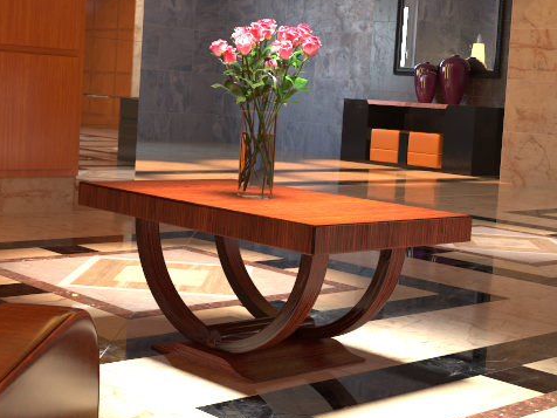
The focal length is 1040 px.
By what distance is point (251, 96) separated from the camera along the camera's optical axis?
133 inches

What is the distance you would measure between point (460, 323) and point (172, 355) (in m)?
1.34

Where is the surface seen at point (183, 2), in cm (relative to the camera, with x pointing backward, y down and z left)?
(-1678, -337, 156)

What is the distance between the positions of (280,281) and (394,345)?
1.21 m

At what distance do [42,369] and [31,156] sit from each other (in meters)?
5.74

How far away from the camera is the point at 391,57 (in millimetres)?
14649

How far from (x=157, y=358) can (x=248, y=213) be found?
0.69 metres

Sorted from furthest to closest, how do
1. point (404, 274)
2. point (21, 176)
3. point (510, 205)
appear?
point (510, 205), point (21, 176), point (404, 274)

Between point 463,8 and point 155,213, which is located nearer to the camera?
point 155,213

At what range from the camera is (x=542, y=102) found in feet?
38.5

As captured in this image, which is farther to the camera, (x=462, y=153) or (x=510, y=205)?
(x=462, y=153)

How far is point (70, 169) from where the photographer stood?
22.9ft

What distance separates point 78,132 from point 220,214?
409 cm

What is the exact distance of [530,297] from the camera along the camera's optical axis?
491 cm

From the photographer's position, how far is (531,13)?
1178cm

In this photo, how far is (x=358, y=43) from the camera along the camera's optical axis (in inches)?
595

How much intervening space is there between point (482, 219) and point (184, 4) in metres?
9.85

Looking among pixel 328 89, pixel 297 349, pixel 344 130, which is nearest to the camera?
pixel 297 349

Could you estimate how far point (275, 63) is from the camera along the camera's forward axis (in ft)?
11.6

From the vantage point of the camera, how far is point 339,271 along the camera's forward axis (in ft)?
17.5

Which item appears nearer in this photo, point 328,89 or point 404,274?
point 404,274

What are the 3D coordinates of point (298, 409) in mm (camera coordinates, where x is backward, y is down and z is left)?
(-2967, 564, -57)

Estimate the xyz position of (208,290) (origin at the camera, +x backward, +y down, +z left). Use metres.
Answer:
(-4.59, 0.36, 0.31)
